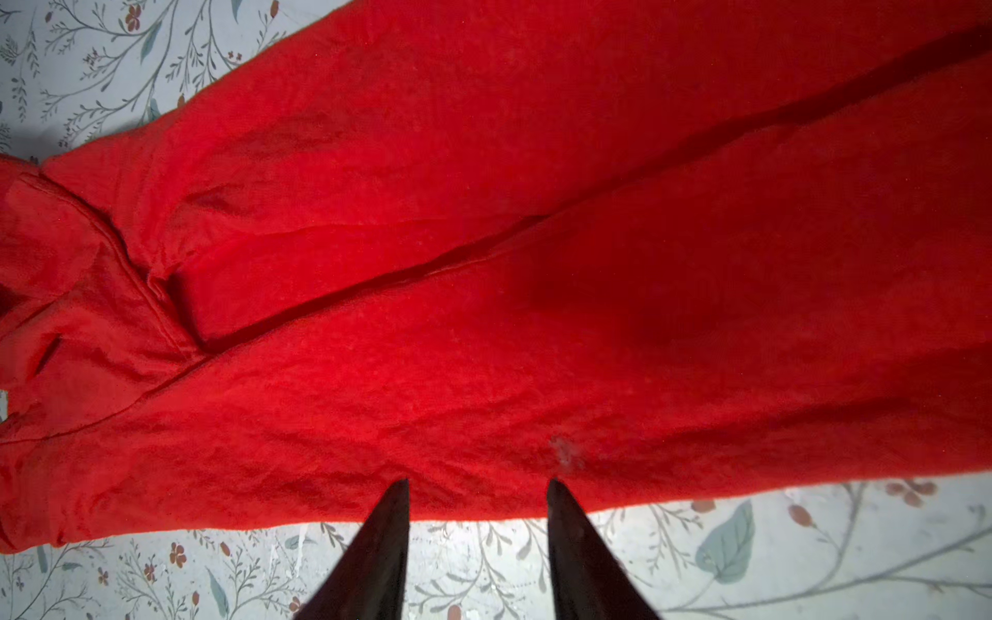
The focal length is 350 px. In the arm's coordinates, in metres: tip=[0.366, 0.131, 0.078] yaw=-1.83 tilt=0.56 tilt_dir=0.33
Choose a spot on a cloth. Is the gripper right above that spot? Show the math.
Cloth: at (504, 244)
Spot straight below the gripper: (519, 423)
Error right in the image ≈ -0.005 m
Error up in the image ≈ 0.072 m
Image right, in the arm's axes = (cos(yaw), sin(yaw)) = (cos(-1.83), sin(-1.83)) = (-0.256, -0.967)
Image up, in the arm's axes = (-sin(yaw), cos(yaw)) = (0.967, -0.256)
Move = error right · image right + error up · image up = -0.005 · (-0.256, -0.967) + 0.072 · (0.967, -0.256) = (0.071, -0.014) m
Target = tip + move = (0.366, 0.131) + (0.071, -0.014) = (0.437, 0.117) m
Distance to move = √(0.071² + (-0.014)²) = 0.072 m
Lined up (within 0.02 m)? 0.072 ≥ 0.02, so no
